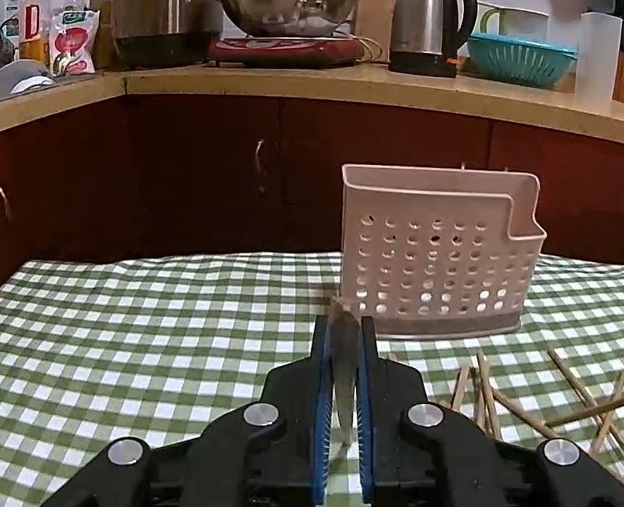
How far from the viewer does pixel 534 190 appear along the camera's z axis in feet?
1.222

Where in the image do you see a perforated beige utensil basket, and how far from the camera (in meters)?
(436, 254), 0.352 meters

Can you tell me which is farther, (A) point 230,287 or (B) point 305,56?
(B) point 305,56

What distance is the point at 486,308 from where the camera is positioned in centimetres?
37.9

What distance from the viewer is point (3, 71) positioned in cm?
68.5

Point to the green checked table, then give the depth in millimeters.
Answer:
(98, 368), 339 millimeters

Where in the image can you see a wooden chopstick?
(343, 378)

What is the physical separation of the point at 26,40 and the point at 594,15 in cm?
142.1

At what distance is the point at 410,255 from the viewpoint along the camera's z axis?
0.354 meters

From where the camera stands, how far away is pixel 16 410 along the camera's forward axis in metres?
0.283

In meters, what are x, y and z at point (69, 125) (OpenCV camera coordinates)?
(-0.456, -0.228, 0.693)

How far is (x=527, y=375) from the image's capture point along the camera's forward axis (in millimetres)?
341

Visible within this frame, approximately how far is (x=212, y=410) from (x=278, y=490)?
10.68 inches

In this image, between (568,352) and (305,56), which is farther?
(305,56)

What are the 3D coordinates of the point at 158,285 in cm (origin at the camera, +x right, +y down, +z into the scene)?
(-17.0, 3.6, 45.9)

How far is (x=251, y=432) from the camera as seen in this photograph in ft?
0.236

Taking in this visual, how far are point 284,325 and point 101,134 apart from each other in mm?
627

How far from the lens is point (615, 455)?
0.810ft

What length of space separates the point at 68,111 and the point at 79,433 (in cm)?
62.7

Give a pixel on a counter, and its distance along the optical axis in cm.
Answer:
[415, 93], 63.8 cm

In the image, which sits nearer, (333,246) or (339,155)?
(339,155)
